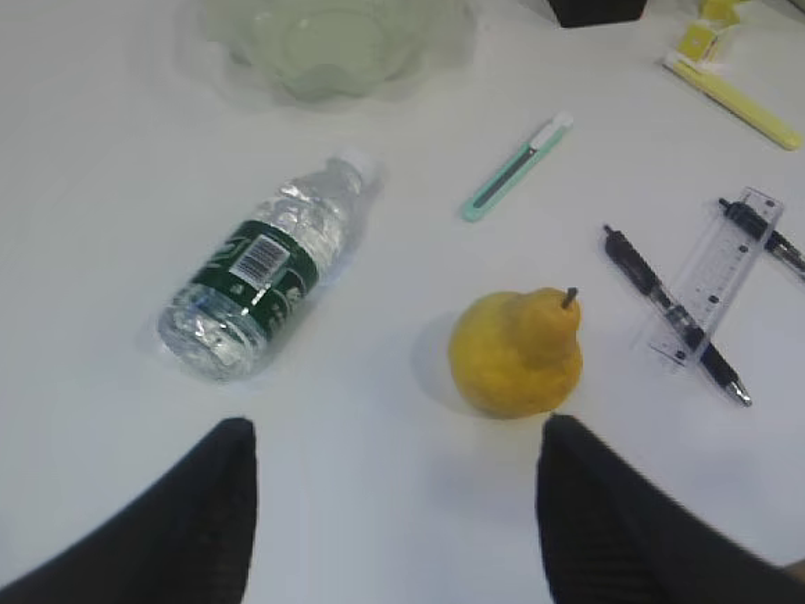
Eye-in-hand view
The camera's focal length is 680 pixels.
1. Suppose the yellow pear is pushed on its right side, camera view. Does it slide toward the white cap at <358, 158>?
Yes.
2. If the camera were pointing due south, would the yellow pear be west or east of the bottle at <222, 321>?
West.
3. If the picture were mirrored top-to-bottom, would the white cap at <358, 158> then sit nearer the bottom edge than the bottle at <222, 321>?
Yes.
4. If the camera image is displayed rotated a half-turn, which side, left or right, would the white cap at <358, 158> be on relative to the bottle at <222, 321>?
Left.
